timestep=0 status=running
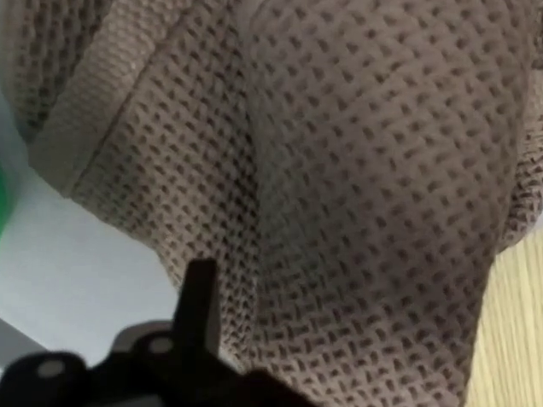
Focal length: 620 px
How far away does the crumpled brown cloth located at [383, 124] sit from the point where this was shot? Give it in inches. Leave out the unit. 5.1
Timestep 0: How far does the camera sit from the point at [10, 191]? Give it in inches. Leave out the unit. 8.8
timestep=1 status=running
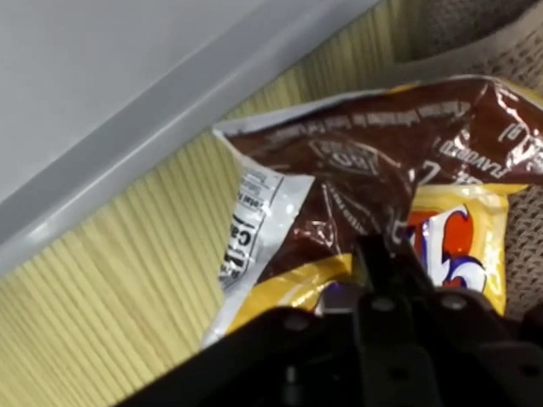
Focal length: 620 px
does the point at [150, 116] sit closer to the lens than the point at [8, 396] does Yes.
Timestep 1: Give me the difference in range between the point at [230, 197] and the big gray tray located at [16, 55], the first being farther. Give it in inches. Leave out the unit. 1.8
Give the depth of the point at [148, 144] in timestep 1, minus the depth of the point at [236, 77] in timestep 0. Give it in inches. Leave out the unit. 1.8
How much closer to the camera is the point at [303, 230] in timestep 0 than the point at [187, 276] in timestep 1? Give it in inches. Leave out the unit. 5.4
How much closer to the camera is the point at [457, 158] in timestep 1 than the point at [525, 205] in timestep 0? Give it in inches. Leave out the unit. 1.9
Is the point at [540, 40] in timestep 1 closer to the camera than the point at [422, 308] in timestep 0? No.
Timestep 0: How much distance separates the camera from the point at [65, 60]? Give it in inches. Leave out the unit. 7.3
